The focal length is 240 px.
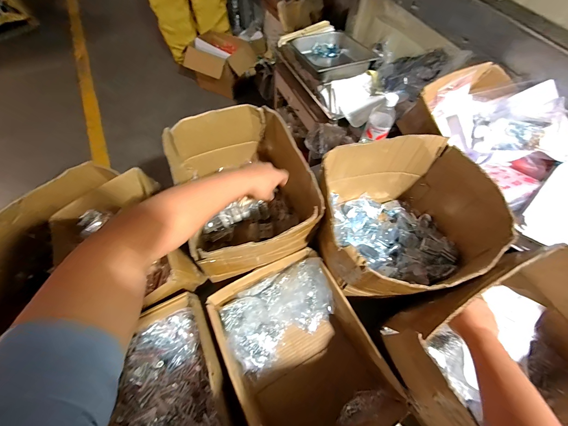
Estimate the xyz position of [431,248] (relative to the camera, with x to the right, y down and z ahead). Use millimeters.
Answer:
(349, 83, 573)

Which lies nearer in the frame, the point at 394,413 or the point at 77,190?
the point at 394,413

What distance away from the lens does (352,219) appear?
0.631 metres

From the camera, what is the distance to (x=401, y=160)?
584 millimetres

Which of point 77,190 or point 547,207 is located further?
point 77,190

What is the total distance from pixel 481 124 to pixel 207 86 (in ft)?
6.424

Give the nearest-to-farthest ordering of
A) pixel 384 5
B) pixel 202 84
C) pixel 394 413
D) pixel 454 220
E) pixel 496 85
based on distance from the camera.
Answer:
pixel 394 413 → pixel 454 220 → pixel 496 85 → pixel 384 5 → pixel 202 84

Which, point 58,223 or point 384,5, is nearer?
point 58,223

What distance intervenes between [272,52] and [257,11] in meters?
0.369

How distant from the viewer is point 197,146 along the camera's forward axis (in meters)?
0.614

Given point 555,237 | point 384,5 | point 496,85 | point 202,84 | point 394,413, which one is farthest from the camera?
point 202,84

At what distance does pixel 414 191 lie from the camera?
0.686 meters

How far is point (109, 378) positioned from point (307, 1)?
2237mm

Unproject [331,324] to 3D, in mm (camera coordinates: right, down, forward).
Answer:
(108, 252, 547)

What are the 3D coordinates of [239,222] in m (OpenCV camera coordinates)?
(-0.121, 0.027, 0.652)

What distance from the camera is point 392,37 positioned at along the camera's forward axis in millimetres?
931

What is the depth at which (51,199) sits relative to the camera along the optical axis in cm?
93.4

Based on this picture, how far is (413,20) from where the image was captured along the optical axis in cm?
85.8

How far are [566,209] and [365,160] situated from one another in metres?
0.386

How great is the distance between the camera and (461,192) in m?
0.546

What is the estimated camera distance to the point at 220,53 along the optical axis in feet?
5.796

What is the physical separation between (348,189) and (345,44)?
80.8 cm

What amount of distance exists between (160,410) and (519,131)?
0.999 metres
